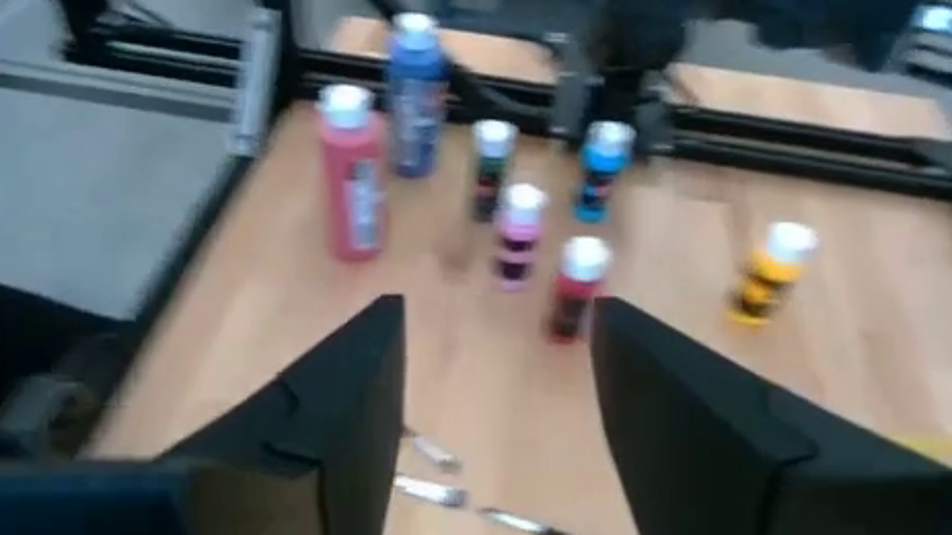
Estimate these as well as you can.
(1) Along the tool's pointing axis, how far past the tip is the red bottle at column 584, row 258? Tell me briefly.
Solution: Approximately 343 millimeters.
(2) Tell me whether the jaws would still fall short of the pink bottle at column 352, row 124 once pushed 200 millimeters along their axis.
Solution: Yep
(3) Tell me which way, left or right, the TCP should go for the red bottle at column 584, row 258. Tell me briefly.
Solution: Looks like right.
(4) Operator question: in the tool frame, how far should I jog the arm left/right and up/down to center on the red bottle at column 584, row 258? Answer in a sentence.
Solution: In gripper coordinates, pointing the fingers straight at the red bottle at column 584, row 258 calls for a shift of 91 millimeters to the right and 145 millimeters down.
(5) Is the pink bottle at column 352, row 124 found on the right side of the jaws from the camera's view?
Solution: Nope
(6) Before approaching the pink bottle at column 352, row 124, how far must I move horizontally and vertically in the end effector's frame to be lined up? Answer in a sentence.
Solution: Go 79 millimeters to the left and 59 millimeters down.
